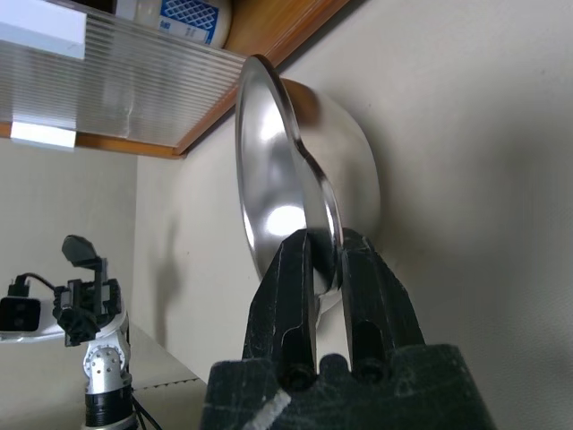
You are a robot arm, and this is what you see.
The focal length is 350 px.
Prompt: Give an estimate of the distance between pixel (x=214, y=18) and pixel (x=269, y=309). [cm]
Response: roughly 27.0cm

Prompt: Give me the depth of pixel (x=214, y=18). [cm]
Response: roughly 27.6cm

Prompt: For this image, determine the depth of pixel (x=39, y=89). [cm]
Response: roughly 27.6cm

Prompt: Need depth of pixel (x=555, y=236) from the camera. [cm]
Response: roughly 10.6cm

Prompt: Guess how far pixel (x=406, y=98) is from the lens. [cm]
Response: roughly 15.4cm

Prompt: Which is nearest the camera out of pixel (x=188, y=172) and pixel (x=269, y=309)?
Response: pixel (x=269, y=309)

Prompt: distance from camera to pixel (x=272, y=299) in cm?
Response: roughly 7.8cm

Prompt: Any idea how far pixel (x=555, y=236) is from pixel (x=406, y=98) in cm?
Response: roughly 8.0cm

